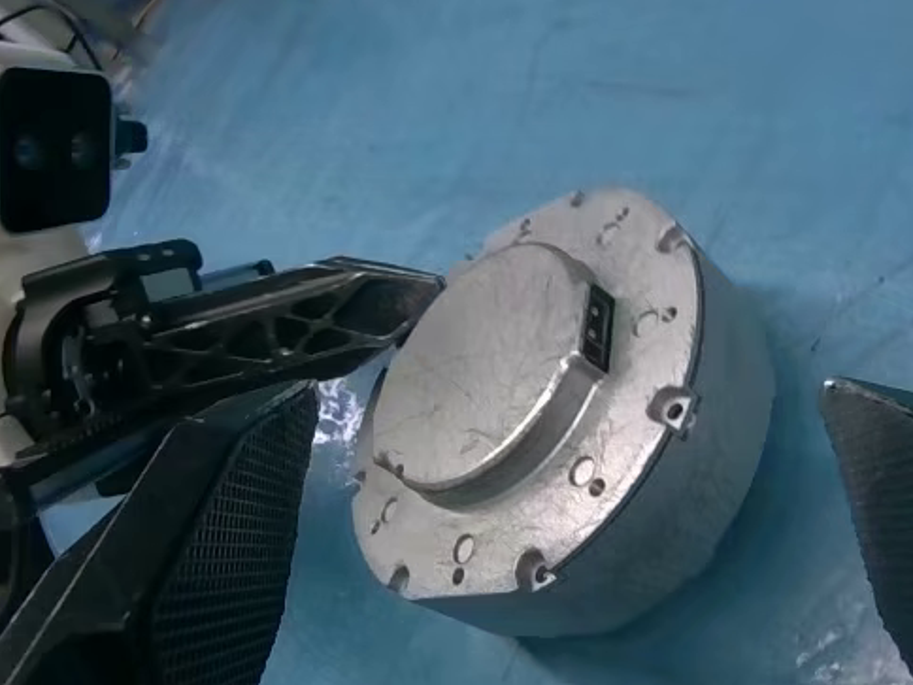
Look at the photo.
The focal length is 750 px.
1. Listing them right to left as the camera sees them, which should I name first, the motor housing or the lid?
the motor housing
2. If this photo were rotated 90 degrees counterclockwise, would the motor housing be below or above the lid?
above
